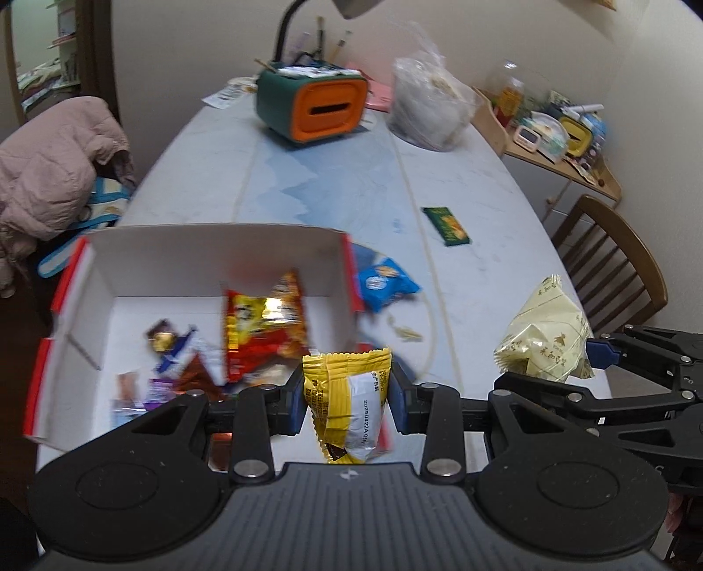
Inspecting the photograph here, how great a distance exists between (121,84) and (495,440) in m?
1.354

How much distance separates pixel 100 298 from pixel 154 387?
121 millimetres

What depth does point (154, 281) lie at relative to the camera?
323mm

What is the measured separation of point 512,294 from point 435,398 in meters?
0.437

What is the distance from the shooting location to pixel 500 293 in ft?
1.517

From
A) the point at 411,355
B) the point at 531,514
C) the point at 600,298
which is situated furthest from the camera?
the point at 600,298

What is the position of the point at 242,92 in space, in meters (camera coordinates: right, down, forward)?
(-0.278, -0.527, 0.716)

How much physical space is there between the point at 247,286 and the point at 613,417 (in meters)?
0.348

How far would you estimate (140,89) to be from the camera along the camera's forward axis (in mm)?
820

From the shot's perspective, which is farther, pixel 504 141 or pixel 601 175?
pixel 601 175

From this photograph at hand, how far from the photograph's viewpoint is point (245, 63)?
823mm

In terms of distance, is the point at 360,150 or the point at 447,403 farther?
the point at 360,150

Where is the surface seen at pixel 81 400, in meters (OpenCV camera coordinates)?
(-0.260, 0.105, 0.229)

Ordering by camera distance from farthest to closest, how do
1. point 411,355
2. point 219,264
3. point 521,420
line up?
point 411,355, point 219,264, point 521,420

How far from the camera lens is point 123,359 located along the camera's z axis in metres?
0.291

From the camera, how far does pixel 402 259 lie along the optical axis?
1.512ft

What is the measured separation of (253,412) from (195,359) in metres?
0.187

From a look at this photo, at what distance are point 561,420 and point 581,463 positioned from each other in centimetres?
2.2

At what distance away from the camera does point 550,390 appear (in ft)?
0.427

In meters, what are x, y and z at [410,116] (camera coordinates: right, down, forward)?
(0.139, -0.395, 0.655)

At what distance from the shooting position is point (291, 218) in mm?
468

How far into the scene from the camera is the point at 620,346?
0.153 meters

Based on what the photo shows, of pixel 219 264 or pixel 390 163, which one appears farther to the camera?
pixel 390 163
